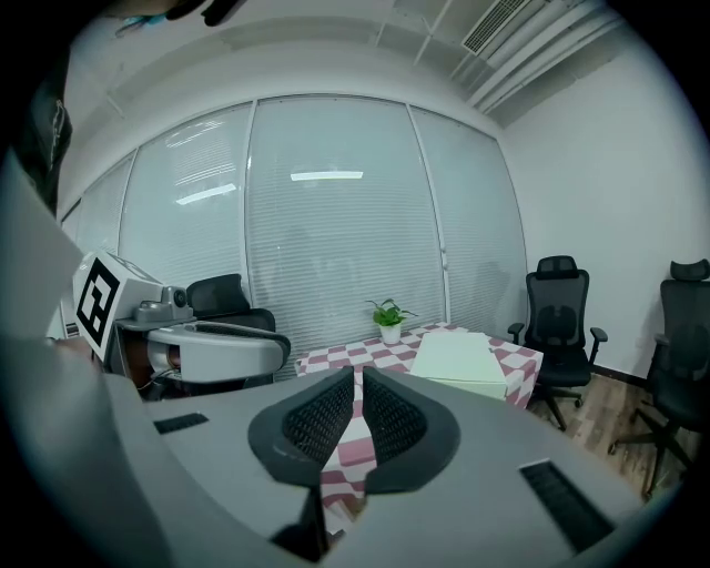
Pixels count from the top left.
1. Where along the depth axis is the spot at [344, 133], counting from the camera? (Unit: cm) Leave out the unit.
85
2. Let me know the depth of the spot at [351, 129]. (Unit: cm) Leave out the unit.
85
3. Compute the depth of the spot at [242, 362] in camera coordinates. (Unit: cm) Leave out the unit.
9
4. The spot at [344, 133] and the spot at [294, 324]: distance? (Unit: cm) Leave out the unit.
118
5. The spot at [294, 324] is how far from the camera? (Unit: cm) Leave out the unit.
81
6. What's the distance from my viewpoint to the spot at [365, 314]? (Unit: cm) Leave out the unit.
89
